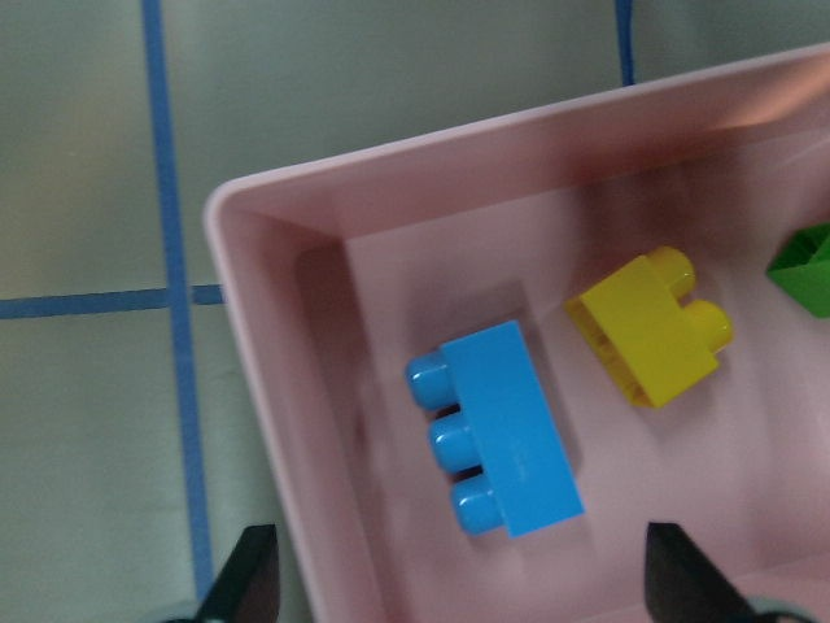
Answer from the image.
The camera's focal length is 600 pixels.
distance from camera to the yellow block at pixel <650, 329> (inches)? Its depth is about 11.0 inches.
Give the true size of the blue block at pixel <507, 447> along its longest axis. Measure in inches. Somewhere around 3.7 inches.
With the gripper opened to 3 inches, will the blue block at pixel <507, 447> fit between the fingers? Yes
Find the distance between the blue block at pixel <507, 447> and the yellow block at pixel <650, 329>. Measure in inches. ~3.4 inches
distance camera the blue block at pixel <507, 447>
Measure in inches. The depth is 10.9 inches.
